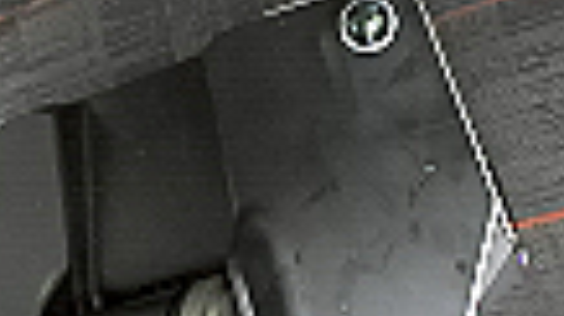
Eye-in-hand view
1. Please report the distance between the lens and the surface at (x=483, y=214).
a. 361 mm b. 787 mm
a
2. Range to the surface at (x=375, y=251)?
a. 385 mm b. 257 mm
a
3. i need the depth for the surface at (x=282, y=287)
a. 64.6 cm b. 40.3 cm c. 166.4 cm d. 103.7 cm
b
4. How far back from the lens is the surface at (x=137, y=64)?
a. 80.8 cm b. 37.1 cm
a
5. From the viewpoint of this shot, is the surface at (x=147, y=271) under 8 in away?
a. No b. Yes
a
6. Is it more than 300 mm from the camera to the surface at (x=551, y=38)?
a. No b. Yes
b
